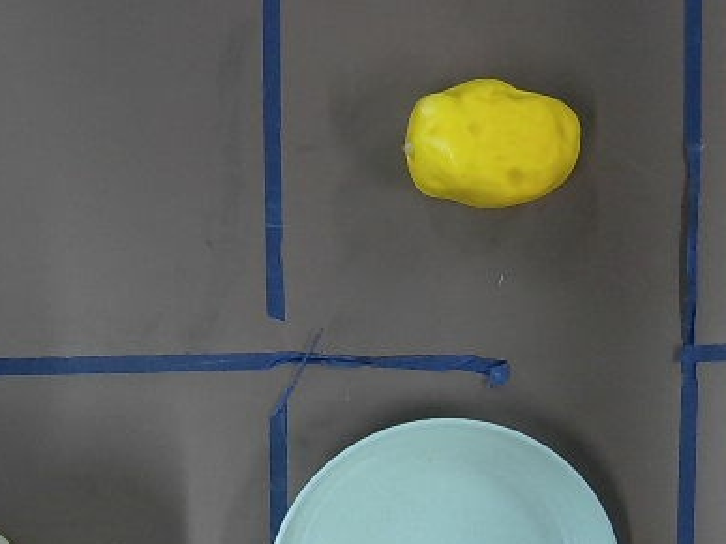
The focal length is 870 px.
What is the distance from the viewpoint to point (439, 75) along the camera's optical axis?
1.639 feet

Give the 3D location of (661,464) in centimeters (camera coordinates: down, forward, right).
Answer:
(11.1, 51.6, 17.1)

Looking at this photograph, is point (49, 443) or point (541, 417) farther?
point (541, 417)

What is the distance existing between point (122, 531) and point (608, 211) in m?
0.331

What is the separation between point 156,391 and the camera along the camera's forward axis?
483 mm

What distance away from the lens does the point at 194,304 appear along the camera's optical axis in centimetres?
48.5

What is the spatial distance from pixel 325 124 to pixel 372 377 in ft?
0.475

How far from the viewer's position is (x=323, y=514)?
479 mm

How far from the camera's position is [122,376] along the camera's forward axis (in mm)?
481

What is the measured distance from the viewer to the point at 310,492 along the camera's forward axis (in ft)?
1.553

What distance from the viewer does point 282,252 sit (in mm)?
491

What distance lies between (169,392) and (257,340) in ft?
0.191

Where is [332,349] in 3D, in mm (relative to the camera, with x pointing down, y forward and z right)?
(44, 494, -17)

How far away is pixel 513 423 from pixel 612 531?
0.079 m

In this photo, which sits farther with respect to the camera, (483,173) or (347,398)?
(347,398)

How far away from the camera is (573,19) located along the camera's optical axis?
1.666ft

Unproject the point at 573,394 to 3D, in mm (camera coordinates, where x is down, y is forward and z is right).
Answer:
(71, 510, 120)

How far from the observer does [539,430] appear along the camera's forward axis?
1.667 ft

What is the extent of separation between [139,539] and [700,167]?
1.252 feet

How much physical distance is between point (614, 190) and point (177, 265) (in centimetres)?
25.0
